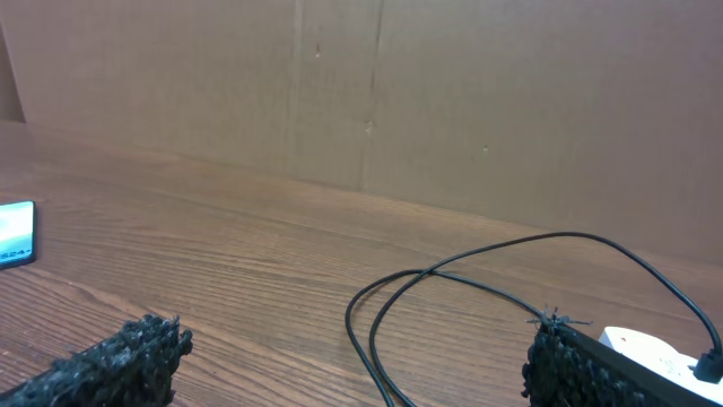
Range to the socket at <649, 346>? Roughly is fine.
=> 13 in
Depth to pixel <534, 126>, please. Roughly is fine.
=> 22 in
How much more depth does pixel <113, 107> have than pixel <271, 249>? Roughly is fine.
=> 12 in
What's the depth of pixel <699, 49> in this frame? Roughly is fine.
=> 18 in
